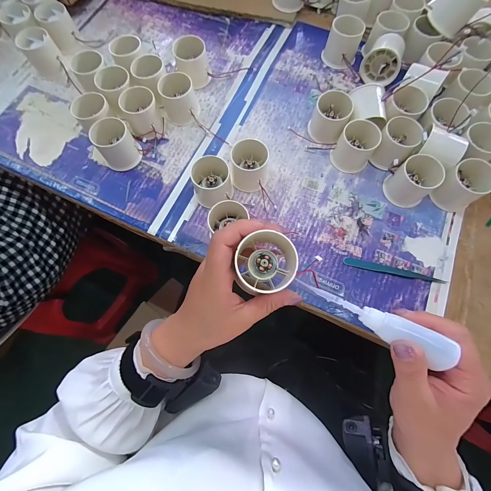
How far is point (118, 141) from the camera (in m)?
0.344
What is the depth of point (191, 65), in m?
0.386
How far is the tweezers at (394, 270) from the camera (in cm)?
33.6
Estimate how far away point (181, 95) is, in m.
0.367
